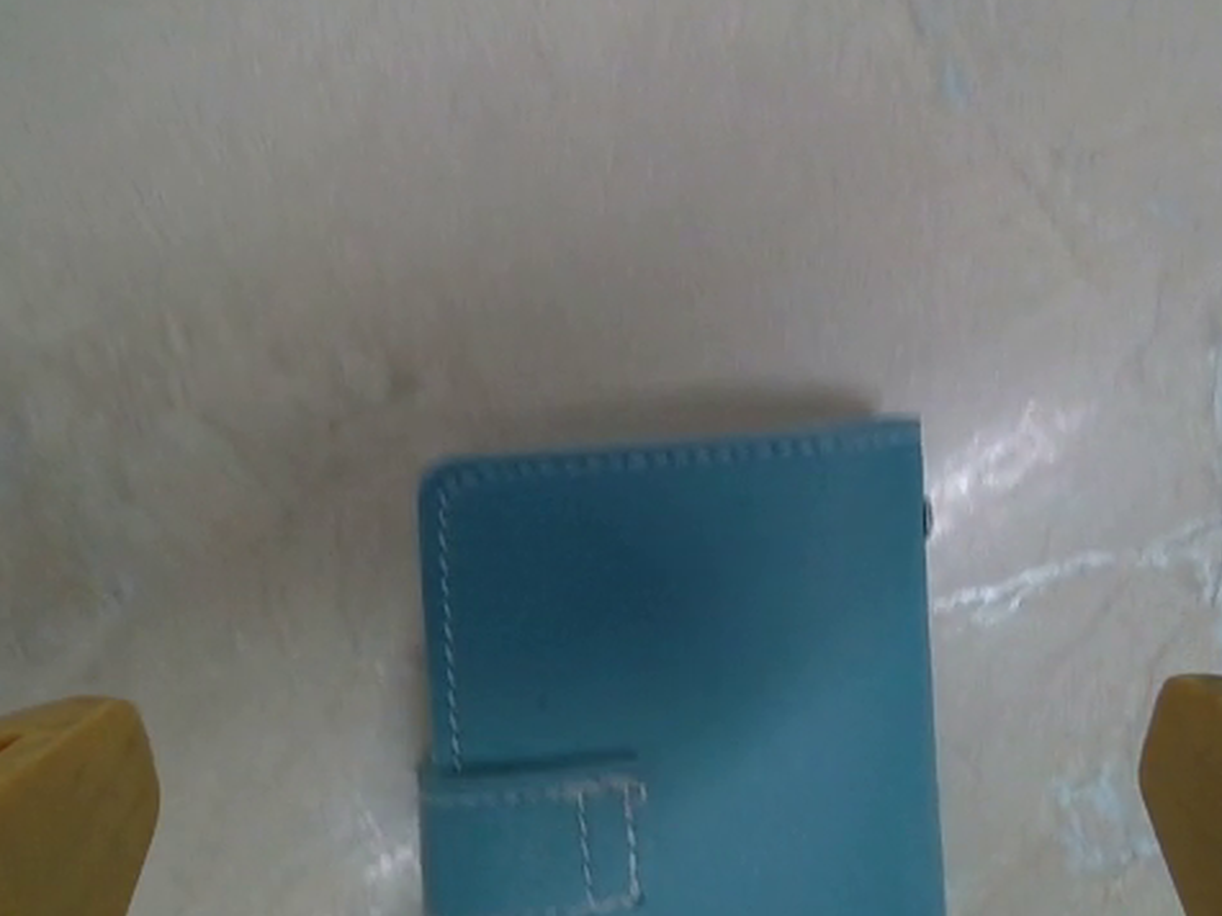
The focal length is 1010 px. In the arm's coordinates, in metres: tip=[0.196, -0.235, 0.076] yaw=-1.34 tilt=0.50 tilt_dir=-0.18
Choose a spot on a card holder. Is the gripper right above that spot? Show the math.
Card holder: pixel (690, 654)
Where the gripper would land: (571, 622)
Gap right in the image ≈ 0.016 m
Gap up in the image ≈ -0.006 m
Image right, in the arm's axes = (cos(yaw), sin(yaw)) = (cos(-1.34), sin(-1.34)) = (0.229, -0.973)
Image up, in the arm's axes = (-sin(yaw), cos(yaw)) = (0.973, 0.229)
Move = gap right × image right + gap up × image up = 0.016 × (0.229, -0.973) + (-0.006) × (0.973, 0.229) = (-0.002, -0.017) m
Target = tip + move = (0.196, -0.235) + (-0.002, -0.017) = (0.194, -0.252) m
Length of the move = √((-0.002)² + (-0.017)²) = 0.017 m
Lined up (within 0.02 m)? 0.017 < 0.02, so yes
